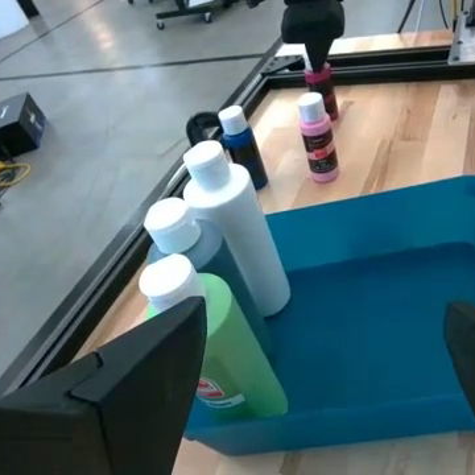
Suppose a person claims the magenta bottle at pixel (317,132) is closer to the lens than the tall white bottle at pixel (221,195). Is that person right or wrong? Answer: Wrong.
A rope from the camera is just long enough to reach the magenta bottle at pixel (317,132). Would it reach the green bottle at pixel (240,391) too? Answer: Yes.
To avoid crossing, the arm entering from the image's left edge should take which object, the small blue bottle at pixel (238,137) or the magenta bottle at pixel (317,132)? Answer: The small blue bottle.
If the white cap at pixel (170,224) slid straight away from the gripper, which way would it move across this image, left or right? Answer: Left.
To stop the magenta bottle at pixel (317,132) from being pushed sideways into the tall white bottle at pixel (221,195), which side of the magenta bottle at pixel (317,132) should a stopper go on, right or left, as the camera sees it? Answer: Left.
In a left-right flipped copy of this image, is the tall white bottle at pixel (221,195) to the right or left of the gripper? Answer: Right.
